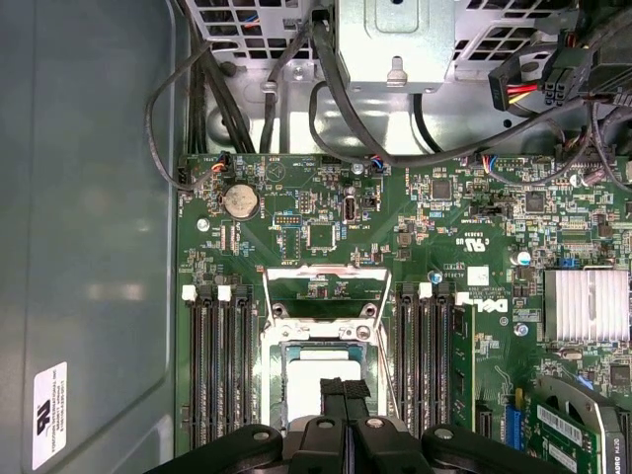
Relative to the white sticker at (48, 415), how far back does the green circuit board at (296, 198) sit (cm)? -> 11.2 cm
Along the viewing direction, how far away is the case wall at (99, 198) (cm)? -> 15.8 cm
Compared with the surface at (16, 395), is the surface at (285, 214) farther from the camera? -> yes
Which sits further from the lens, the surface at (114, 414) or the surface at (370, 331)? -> the surface at (370, 331)
